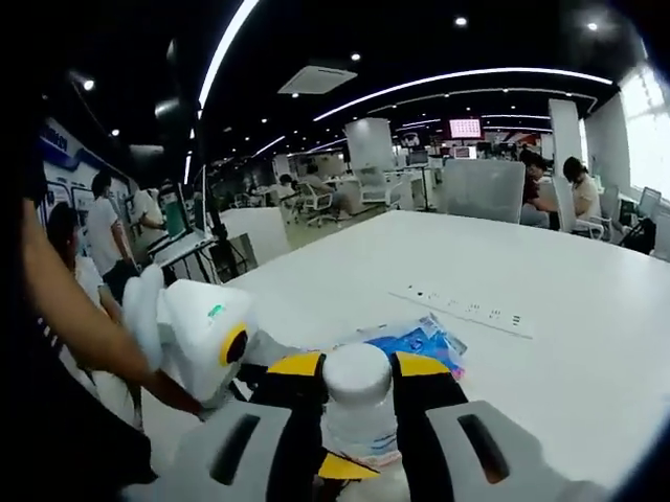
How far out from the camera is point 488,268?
42.1cm

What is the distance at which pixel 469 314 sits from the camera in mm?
327

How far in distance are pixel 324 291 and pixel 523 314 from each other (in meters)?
0.46

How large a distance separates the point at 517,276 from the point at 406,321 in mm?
250

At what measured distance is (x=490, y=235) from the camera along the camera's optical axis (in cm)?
55.2

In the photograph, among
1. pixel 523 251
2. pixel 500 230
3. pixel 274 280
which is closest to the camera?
pixel 523 251

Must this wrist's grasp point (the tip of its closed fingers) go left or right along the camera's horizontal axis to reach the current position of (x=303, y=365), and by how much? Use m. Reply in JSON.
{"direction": "left", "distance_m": 0.035}

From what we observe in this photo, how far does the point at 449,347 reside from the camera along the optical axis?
280 millimetres

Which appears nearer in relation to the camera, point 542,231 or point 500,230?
point 542,231

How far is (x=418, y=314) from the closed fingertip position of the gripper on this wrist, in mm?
272

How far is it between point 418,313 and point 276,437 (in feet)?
1.19

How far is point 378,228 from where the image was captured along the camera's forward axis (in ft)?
3.06

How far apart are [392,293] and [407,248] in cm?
23.3

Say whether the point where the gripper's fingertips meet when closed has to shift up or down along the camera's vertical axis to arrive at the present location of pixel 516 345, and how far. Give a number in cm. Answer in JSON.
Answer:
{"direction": "down", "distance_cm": 7.1}

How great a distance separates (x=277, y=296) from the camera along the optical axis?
0.61m

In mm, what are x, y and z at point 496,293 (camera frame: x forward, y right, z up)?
(343, 265, -69)

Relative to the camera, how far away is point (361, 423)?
10.2 centimetres

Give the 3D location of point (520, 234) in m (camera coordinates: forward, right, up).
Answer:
(0.496, 0.476, 0.060)

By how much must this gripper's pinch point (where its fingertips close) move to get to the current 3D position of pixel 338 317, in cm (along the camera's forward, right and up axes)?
(31.1, -4.0, -7.0)

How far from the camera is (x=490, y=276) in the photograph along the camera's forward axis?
39.3cm

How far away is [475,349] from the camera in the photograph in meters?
0.26

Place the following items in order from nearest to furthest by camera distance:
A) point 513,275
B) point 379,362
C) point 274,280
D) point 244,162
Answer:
point 379,362, point 513,275, point 274,280, point 244,162

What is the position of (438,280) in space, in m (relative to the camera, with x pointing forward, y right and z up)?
(0.450, 0.183, -0.053)

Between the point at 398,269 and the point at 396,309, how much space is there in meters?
0.16

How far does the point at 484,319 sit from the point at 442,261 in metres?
0.23

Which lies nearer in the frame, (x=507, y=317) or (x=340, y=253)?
(x=507, y=317)

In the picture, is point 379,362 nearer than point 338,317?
Yes
